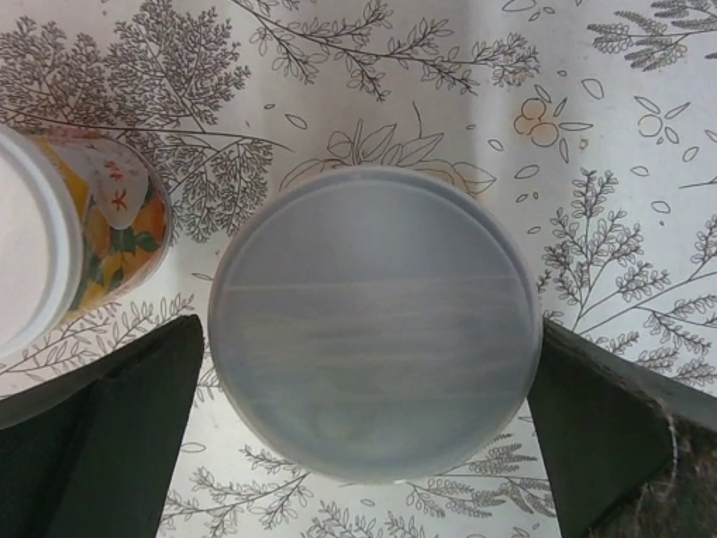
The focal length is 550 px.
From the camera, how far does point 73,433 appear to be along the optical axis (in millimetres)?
87

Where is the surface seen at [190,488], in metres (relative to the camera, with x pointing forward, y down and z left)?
(0.231, 0.091, 0.070)

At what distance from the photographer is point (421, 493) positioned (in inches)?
8.81

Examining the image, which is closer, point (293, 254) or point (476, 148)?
point (293, 254)

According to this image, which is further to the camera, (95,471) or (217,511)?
(217,511)

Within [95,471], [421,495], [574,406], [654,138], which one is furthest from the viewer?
[421,495]

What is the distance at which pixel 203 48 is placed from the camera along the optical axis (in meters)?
0.197

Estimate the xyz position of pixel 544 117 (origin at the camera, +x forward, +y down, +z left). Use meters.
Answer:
(0.193, -0.054, -0.066)

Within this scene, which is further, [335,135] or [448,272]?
[335,135]

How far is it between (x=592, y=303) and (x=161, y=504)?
0.522 ft

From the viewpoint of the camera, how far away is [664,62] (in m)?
0.187

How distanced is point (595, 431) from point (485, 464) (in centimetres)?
12.5

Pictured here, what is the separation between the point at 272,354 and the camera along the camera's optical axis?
4.86 inches

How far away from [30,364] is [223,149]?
0.120 metres

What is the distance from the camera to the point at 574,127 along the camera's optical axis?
0.633ft

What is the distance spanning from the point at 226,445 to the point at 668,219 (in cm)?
19.1

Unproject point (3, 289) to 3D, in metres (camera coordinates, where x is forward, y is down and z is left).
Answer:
(0.140, 0.005, 0.090)

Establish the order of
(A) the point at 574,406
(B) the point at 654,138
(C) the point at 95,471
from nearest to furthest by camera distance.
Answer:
(C) the point at 95,471
(A) the point at 574,406
(B) the point at 654,138

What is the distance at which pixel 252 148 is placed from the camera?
202mm

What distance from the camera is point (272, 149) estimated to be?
20.2cm

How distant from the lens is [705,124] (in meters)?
0.189

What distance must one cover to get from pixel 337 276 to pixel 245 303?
21 millimetres

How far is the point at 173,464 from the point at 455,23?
6.43 inches
